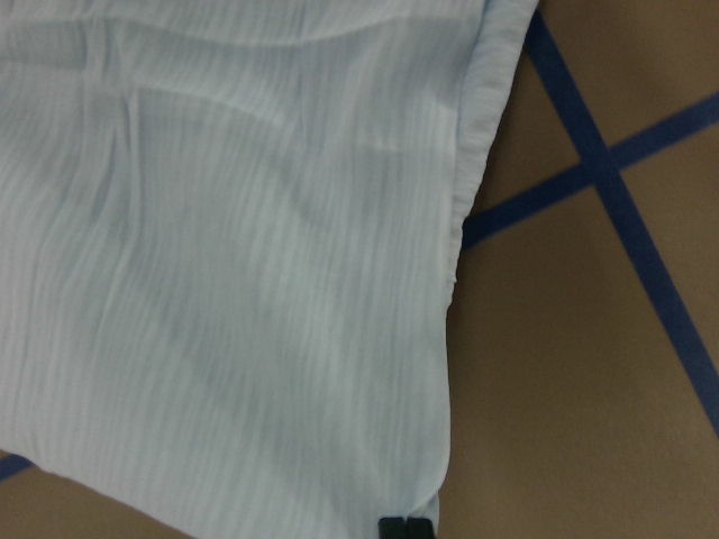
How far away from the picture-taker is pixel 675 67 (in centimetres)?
18.7

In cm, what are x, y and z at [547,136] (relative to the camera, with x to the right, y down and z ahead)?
(7.0, -5.0, 19.6)

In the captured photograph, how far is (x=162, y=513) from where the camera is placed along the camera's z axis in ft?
0.69

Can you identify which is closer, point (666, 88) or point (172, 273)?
point (666, 88)

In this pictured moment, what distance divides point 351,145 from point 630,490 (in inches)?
6.96

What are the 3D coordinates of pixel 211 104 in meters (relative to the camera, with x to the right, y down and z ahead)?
(-0.062, -0.068, 0.216)

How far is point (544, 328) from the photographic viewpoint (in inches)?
8.06

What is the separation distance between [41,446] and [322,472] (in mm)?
126

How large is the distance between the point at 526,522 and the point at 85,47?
274 mm

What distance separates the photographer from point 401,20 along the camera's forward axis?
0.20 m

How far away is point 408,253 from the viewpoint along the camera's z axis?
7.76 inches

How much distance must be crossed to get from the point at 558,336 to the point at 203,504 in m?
0.15

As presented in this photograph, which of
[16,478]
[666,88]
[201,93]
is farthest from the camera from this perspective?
[16,478]

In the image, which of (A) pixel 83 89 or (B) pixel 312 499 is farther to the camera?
(A) pixel 83 89

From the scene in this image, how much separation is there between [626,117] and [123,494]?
0.815ft

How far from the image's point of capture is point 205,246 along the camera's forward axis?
217 mm

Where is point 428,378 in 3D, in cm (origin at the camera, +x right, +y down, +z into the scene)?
(2.5, 4.1, 18.9)

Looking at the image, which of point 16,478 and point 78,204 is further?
point 16,478

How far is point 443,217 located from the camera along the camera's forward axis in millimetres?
194

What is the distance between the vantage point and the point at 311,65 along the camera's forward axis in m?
0.21

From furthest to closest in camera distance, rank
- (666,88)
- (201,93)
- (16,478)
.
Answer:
(16,478), (201,93), (666,88)

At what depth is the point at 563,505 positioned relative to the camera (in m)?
0.21

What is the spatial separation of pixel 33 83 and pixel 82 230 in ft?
0.23
